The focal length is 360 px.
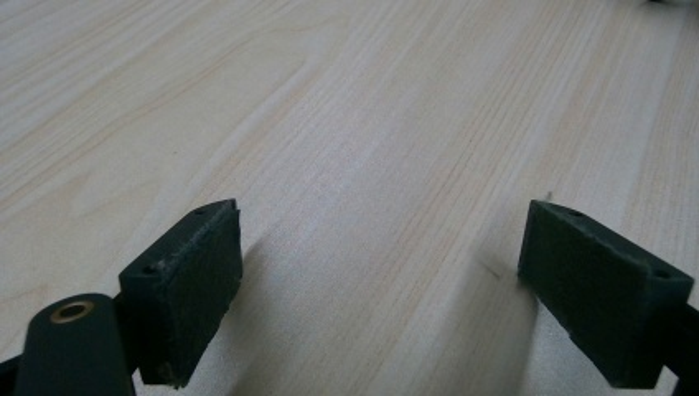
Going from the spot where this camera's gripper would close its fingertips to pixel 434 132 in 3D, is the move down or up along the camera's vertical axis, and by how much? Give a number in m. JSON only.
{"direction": "up", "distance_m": 0.031}

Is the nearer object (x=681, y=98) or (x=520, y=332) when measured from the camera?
(x=520, y=332)

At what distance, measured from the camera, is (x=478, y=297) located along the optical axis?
10.0 cm

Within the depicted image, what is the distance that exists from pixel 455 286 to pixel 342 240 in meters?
0.035

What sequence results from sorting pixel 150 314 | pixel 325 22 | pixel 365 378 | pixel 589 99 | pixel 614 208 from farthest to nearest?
pixel 325 22 → pixel 589 99 → pixel 614 208 → pixel 365 378 → pixel 150 314

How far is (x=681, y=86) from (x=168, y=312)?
0.187 meters

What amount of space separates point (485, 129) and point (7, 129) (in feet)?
0.558

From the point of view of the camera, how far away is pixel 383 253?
106 millimetres

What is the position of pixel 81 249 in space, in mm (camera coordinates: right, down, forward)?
(-80, 15, 106)

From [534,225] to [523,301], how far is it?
2.7 centimetres

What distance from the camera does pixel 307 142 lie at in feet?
0.407

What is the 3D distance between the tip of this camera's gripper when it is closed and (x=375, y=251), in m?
0.011

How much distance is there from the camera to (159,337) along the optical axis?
0.200 feet

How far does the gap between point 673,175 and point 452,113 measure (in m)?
0.075

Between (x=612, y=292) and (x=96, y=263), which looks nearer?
(x=612, y=292)

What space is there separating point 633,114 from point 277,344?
14.6cm

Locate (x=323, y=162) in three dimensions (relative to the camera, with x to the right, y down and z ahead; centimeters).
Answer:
(-0.9, -1.2, 12.0)

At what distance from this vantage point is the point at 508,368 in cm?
9.1

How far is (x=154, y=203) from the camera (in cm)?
11.3

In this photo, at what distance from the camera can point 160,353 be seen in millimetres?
62

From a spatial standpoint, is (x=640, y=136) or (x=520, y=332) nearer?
(x=520, y=332)

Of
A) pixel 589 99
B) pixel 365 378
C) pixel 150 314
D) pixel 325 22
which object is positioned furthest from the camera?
pixel 325 22

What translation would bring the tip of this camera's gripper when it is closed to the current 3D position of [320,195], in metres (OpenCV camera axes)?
(-0.019, -0.008, 0.001)

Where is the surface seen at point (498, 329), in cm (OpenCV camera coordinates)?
(4.0, 3.5, 9.6)

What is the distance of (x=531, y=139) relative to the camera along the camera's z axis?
0.125 m

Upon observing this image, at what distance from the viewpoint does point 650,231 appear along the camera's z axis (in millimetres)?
109

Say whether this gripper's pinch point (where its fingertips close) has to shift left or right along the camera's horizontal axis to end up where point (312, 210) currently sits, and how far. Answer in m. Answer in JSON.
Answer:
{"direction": "left", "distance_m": 0.021}
